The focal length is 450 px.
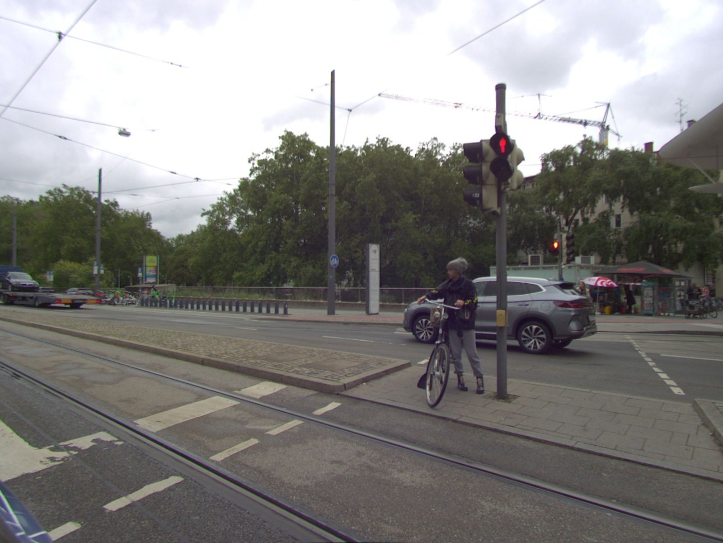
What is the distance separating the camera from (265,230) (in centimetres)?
6301

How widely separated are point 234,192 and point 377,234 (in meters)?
30.9

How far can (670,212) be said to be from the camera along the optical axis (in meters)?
39.0

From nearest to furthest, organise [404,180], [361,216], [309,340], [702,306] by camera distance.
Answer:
[309,340] → [702,306] → [404,180] → [361,216]

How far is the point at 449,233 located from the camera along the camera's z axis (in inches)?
2628

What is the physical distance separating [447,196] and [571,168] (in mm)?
15713

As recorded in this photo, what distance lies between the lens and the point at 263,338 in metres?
11.4

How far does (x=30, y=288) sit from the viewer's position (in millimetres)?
33984

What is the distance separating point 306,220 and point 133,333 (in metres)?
48.1

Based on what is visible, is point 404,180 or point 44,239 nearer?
point 404,180

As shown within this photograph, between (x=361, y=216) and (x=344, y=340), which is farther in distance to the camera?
(x=361, y=216)

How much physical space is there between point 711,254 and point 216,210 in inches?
2487

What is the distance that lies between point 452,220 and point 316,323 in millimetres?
57287

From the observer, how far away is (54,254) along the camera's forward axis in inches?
2967

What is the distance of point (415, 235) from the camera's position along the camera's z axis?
5337cm

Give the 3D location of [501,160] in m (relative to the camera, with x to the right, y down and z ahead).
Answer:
(1.61, -1.25, 5.21)

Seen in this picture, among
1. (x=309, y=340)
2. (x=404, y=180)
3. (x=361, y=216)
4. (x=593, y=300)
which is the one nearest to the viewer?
(x=593, y=300)

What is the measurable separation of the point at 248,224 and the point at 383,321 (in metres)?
53.4

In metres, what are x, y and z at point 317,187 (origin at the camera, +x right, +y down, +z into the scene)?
(-6.05, -11.37, 62.29)

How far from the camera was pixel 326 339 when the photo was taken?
11.6 meters

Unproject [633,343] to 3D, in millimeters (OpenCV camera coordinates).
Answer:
(6884, 1776, 11469)

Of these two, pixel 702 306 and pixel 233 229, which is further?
pixel 233 229

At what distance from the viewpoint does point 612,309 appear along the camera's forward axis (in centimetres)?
904
